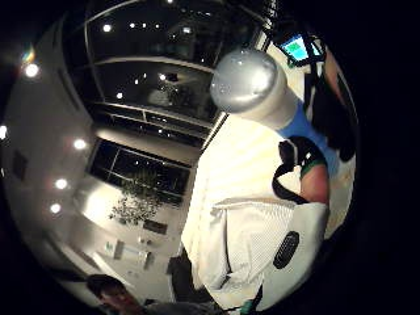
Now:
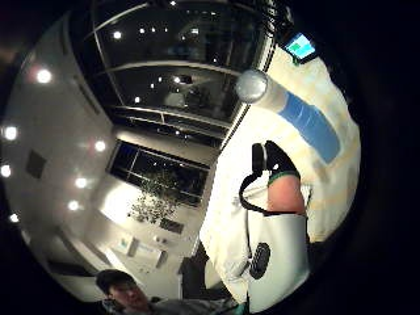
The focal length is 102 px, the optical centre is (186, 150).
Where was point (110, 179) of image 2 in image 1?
[90, 179]
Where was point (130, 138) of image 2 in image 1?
[110, 136]
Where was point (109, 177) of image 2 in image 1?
[88, 178]
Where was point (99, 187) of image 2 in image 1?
[79, 187]
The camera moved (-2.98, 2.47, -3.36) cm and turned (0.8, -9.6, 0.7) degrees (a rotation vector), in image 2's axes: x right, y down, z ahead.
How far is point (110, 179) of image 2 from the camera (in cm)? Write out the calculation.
Same point in image 1: (90, 179)
Lens distortion: too large to triangulate
Depth ≈ 303.1 cm
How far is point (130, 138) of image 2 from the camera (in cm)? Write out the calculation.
Same point in image 1: (110, 136)
Lens distortion: too large to triangulate
Depth ≈ 273.1 cm
